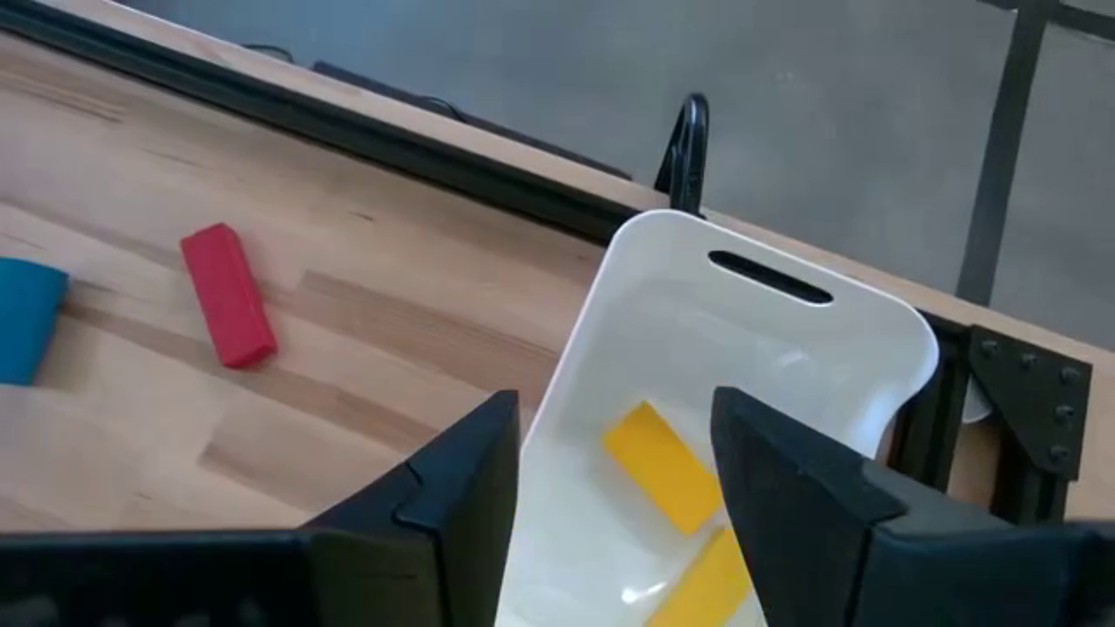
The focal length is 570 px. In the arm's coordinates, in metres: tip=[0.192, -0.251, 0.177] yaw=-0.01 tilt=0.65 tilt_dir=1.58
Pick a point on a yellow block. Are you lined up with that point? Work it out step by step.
Yellow block: at (645, 444)
Where the gripper would land if lowered straight down: (591, 456)
Gap right in the picture: about 0.027 m
Gap up in the picture: about 0.005 m
Picture right, in the arm's axes = (cos(yaw), sin(yaw)) = (cos(-0.01), sin(-0.01)) = (1.000, -0.010)
Picture up, in the arm's axes = (-sin(yaw), cos(yaw)) = (0.010, 1.000)
Move = gap right * picture right + gap up * picture up = 0.027 * (1.000, -0.010) + 0.005 * (0.010, 1.000) = (0.027, 0.005) m
Goal = tip + move = (0.192, -0.251) + (0.027, 0.005) = (0.219, -0.246) m
Length of the move = sqrt(0.027^2 + 0.005^2) = 0.027 m
Lined up (within 0.02 m)? 0.027 >= 0.02, so no
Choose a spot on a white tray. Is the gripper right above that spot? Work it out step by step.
White tray: at (687, 330)
Where the gripper would land if lowered straight down: (591, 456)
Gap right in the picture: about 0.053 m
Gap up in the picture: about 0.068 m
Picture right, in the arm's axes = (cos(yaw), sin(yaw)) = (cos(-0.01), sin(-0.01)) = (1.000, -0.010)
Picture up, in the arm's axes = (-sin(yaw), cos(yaw)) = (0.010, 1.000)
Move = gap right * picture right + gap up * picture up = 0.053 * (1.000, -0.010) + 0.068 * (0.010, 1.000) = (0.054, 0.067) m
Goal = tip + move = (0.192, -0.251) + (0.054, 0.067) = (0.246, -0.184) m
Length of the move = sqrt(0.054^2 + 0.067^2) = 0.086 m
Lined up (within 0.02 m)? 0.086 >= 0.02, so no
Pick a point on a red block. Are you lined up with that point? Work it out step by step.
Red block: at (218, 269)
Where the gripper would land if lowered straight down: (591, 456)
Gap right in the picture: about -0.199 m
Gap up in the picture: about 0.095 m
Picture right, in the arm's axes = (cos(yaw), sin(yaw)) = (cos(-0.01), sin(-0.01)) = (1.000, -0.010)
Picture up, in the arm's axes = (-sin(yaw), cos(yaw)) = (0.010, 1.000)
Move = gap right * picture right + gap up * picture up = -0.199 * (1.000, -0.010) + 0.095 * (0.010, 1.000) = (-0.198, 0.097) m
Goal = tip + move = (0.192, -0.251) + (-0.198, 0.097) = (-0.006, -0.154) m
Length of the move = sqrt((-0.198)^2 + 0.097^2) = 0.220 m
Lined up (within 0.02 m)? 0.220 >= 0.02, so no
